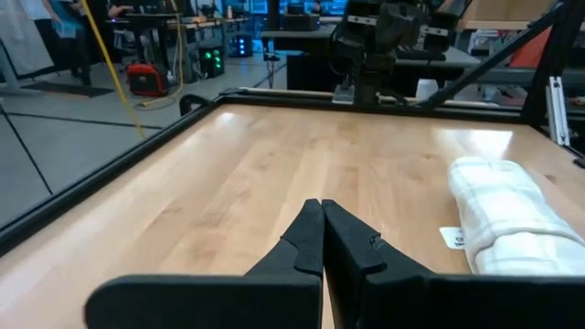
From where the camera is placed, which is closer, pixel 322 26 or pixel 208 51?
pixel 322 26

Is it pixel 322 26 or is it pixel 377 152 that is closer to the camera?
pixel 377 152

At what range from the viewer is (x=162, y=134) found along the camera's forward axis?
21.80 inches

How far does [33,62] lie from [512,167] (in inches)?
246.80

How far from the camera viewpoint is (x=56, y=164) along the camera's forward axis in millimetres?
2373

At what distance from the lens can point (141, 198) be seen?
1.296 feet

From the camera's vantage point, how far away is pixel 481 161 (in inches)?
14.35

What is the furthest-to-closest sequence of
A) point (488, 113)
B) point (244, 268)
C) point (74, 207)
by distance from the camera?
point (488, 113), point (74, 207), point (244, 268)

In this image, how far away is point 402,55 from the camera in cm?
102.2

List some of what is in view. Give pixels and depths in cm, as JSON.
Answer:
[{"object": "small white tag", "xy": [452, 237], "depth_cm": 32.8}]

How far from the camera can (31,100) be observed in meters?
3.973

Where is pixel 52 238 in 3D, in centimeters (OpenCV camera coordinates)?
(-26.9, 7.7, 32.4)

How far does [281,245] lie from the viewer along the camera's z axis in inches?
2.80

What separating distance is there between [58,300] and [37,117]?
13.850 feet

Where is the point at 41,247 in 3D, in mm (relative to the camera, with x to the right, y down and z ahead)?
(-271, 84, 313)

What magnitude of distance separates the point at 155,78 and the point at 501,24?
3.879m

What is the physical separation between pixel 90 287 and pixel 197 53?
4.933 metres

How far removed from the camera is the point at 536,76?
63.2cm
